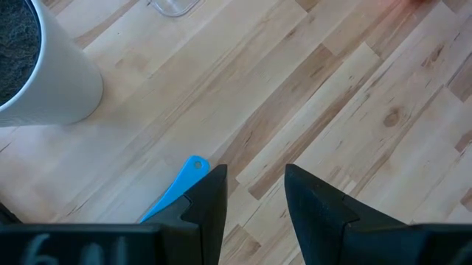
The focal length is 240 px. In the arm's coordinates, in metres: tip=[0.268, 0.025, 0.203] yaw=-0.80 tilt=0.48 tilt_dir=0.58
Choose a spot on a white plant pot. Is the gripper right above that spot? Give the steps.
White plant pot: pixel (56, 99)
Spot straight below the gripper: (230, 168)
Error right in the image ≈ -0.169 m
Error up in the image ≈ 0.066 m
Image right, in the arm's axes = (cos(yaw), sin(yaw)) = (cos(-0.80), sin(-0.80)) = (0.697, -0.717)
Image up, in the arm's axes = (-sin(yaw), cos(yaw)) = (0.717, 0.697)
Move = error right × image right + error up × image up = -0.169 × (0.697, -0.717) + 0.066 × (0.717, 0.697) = (-0.070, 0.167) m
Target = tip + move = (0.268, 0.025) + (-0.070, 0.167) = (0.198, 0.192) m
Distance to move = √((-0.070)² + 0.167²) = 0.181 m
Lined up (within 0.02 m)? 0.181 ≥ 0.02, so no
